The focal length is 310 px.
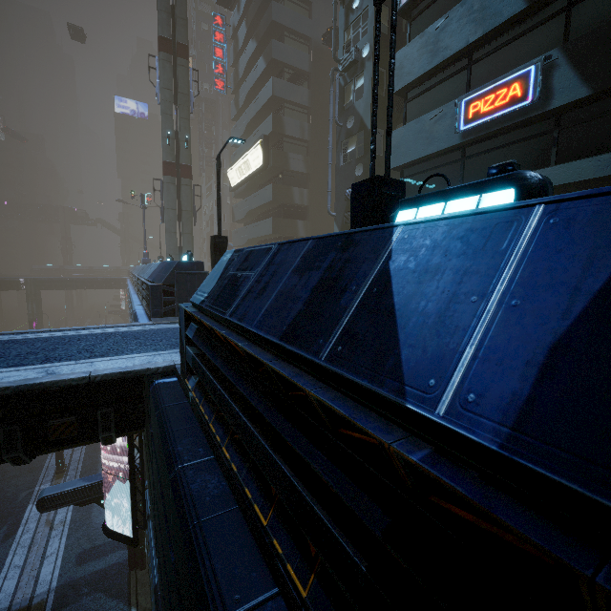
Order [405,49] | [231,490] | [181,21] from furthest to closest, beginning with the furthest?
1. [181,21]
2. [405,49]
3. [231,490]

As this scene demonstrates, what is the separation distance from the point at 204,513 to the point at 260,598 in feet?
2.64

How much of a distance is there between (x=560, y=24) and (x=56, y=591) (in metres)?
26.8

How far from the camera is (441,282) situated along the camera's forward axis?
1249 mm

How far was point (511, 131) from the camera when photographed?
9156mm

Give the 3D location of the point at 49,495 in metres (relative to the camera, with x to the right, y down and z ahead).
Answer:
(-10.05, 7.43, 11.98)

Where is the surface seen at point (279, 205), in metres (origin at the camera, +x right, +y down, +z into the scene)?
(-2.55, -9.71, 29.72)

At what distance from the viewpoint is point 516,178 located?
6.94 feet

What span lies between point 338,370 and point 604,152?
404 inches

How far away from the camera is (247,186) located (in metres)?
33.7

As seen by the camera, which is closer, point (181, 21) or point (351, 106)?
point (351, 106)

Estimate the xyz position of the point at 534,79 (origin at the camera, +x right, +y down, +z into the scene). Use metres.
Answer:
(6.20, -6.12, 8.28)

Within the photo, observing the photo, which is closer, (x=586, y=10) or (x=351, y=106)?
(x=586, y=10)

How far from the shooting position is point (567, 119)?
8.07m

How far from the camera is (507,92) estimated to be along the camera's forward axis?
8.86m

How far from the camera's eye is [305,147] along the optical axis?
97.1 ft

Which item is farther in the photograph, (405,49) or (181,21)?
(181,21)

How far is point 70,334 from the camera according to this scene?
7.82 meters

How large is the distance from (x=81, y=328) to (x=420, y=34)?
1535cm

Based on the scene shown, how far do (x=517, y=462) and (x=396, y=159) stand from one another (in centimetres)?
1390

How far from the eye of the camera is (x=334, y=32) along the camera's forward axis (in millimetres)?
17375

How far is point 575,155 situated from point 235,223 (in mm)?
50864

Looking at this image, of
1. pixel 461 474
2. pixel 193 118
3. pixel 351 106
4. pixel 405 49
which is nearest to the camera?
pixel 461 474
